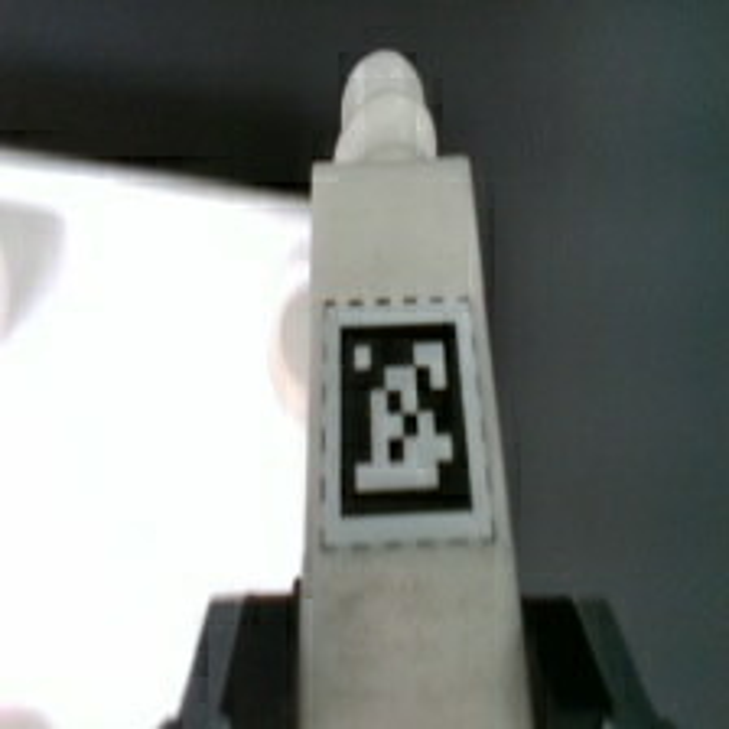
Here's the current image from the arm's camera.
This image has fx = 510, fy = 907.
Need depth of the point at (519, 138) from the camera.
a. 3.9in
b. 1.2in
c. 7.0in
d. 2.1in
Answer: c
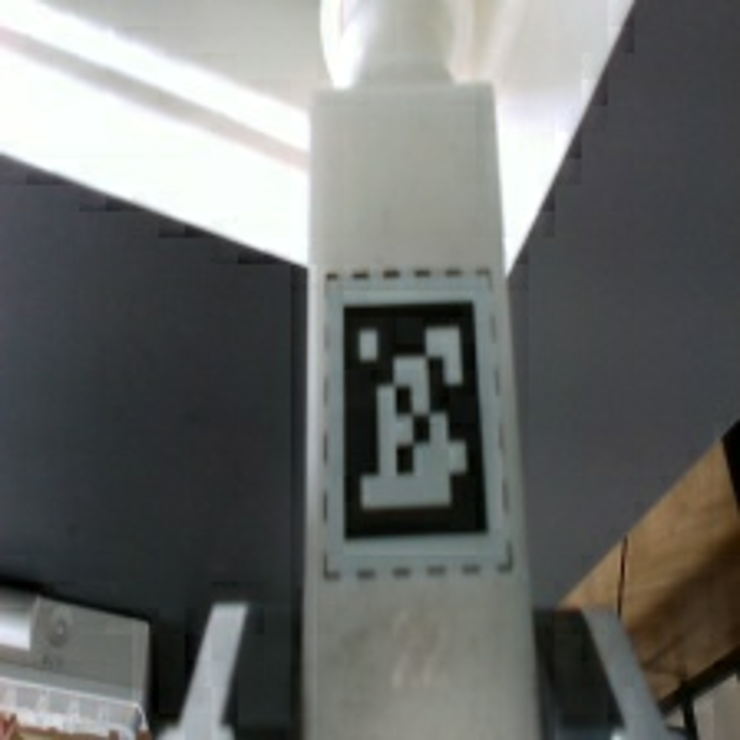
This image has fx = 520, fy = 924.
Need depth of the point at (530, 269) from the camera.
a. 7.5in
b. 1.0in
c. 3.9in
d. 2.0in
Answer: a
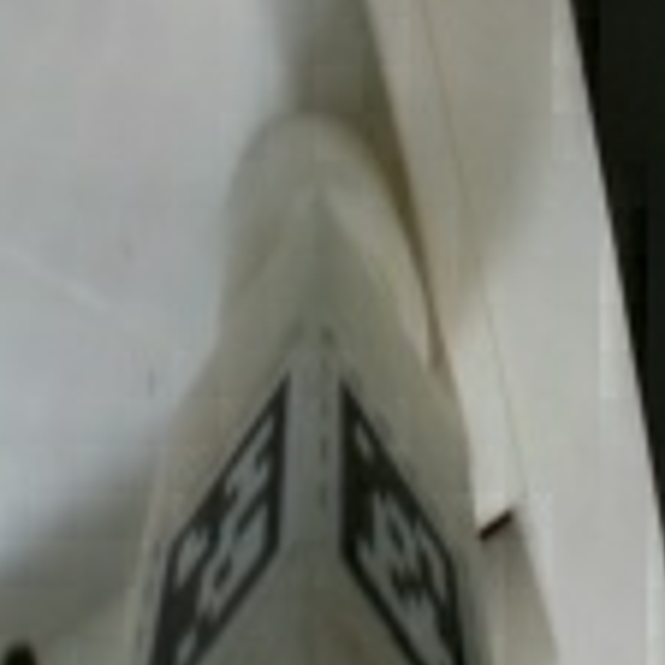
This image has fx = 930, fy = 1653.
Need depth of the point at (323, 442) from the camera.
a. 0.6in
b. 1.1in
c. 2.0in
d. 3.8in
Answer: d
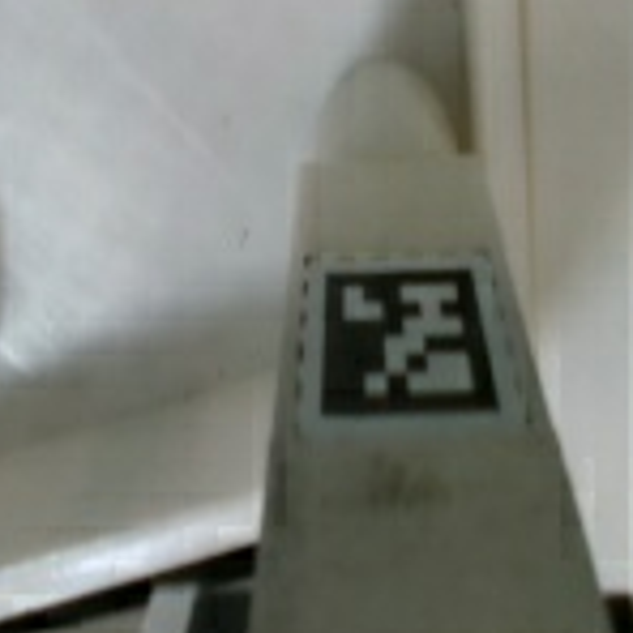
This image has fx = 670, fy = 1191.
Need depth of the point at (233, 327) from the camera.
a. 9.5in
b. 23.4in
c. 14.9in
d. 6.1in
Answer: d
